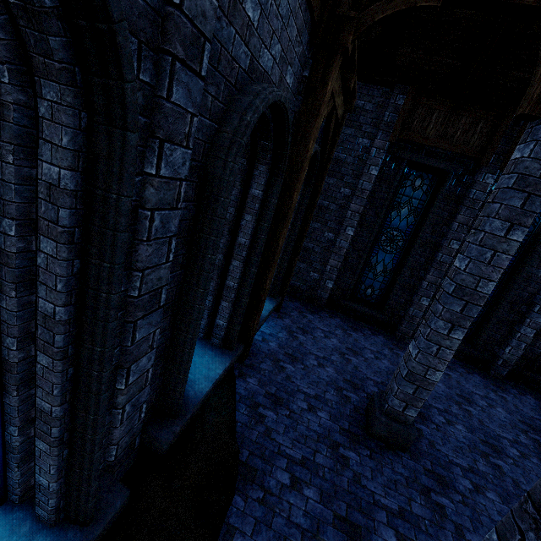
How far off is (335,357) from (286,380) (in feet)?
6.40

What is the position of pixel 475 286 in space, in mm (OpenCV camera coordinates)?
(3018, 243, 3982)

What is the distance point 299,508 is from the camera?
3.55 metres

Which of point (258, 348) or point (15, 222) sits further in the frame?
point (258, 348)

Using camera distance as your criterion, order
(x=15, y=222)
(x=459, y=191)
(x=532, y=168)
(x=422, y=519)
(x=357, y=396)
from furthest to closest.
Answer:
(x=459, y=191) → (x=357, y=396) → (x=422, y=519) → (x=532, y=168) → (x=15, y=222)

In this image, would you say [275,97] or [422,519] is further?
[422,519]

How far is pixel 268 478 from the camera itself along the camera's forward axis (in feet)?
12.5

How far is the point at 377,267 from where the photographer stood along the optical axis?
938 centimetres

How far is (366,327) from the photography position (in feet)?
30.9

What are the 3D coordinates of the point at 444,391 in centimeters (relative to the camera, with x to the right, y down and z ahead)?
(455, 318, 709)

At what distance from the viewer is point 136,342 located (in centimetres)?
242

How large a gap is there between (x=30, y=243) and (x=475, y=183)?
964 centimetres

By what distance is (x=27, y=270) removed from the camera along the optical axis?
1674 mm

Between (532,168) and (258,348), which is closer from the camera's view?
(532,168)

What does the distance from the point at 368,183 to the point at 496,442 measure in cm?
716

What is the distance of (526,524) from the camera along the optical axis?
5.92 feet

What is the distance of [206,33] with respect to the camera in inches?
73.5

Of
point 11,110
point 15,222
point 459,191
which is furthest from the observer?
point 459,191

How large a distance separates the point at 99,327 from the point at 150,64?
5.36ft

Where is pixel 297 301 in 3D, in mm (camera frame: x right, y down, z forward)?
(964, 1117, 9797)

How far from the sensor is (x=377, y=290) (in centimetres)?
956

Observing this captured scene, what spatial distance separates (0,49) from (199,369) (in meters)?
4.15

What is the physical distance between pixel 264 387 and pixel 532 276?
8.51m
